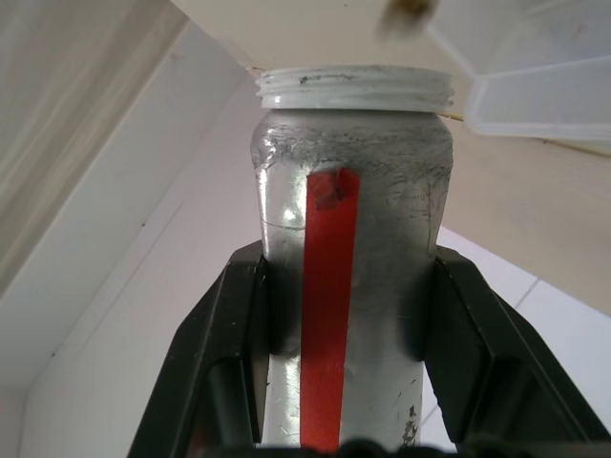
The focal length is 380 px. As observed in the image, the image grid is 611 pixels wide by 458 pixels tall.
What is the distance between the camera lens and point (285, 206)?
72 mm

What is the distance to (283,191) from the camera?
2.83 inches

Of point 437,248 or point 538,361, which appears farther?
point 437,248

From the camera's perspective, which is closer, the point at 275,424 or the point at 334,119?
the point at 334,119

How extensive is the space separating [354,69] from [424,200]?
2.7 centimetres

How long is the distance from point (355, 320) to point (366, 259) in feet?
0.04

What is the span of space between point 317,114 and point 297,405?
64 mm

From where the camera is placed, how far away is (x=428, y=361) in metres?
0.08

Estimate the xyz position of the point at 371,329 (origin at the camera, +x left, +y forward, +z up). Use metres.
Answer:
(-0.013, 0.076, -0.020)

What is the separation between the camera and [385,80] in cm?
6.6

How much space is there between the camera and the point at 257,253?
0.280 ft

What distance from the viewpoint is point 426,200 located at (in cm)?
7.2

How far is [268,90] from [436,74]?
3.1cm

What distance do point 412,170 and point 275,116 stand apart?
1.11 inches

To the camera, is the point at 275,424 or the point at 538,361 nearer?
the point at 538,361

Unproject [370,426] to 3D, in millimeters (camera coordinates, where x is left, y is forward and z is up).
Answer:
(-15, 85, -45)

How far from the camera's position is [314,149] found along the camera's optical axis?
0.221 ft

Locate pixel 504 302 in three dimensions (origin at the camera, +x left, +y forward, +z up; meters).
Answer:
(-0.036, 0.068, -0.013)

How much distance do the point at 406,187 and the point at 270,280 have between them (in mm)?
34

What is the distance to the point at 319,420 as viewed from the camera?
0.278 feet

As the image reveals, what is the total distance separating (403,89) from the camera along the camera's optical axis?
0.219ft
